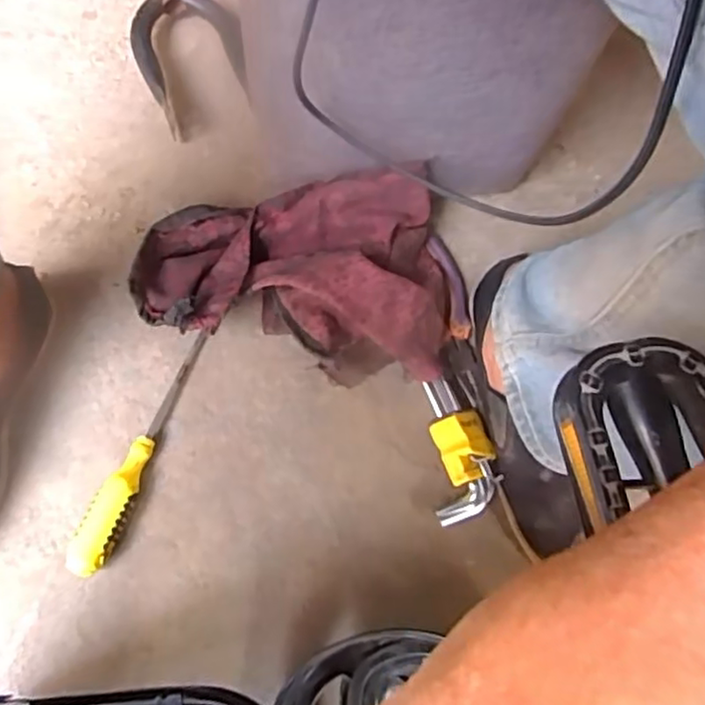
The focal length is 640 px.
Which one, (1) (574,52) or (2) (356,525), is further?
(2) (356,525)

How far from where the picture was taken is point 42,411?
54.6 cm

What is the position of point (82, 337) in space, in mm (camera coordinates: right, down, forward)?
(-250, -15, 576)

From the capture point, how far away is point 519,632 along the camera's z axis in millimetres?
89

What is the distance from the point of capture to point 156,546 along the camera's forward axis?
1.706ft

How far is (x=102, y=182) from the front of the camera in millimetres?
637

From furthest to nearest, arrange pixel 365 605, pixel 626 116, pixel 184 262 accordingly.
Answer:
pixel 626 116
pixel 184 262
pixel 365 605

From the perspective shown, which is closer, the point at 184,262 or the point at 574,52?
the point at 574,52

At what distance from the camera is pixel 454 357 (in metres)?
0.59

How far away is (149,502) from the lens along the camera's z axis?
1.735ft

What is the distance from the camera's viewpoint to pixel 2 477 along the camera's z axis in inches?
20.17

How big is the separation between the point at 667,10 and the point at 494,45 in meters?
0.19

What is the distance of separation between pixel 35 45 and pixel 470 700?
81.7 centimetres

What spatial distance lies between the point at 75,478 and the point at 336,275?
27.4cm

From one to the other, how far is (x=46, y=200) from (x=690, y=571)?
0.67 m

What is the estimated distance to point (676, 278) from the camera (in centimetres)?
27.3

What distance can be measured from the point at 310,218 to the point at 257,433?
19.4 centimetres

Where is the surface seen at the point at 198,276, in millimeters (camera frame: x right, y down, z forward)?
(-144, -72, 578)

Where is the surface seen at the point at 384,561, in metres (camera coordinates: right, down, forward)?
(0.023, 0.163, 0.538)

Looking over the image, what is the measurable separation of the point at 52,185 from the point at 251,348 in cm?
27.8

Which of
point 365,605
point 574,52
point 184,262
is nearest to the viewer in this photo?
point 574,52

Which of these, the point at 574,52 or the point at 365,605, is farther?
the point at 365,605

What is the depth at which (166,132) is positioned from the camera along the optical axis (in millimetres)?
666
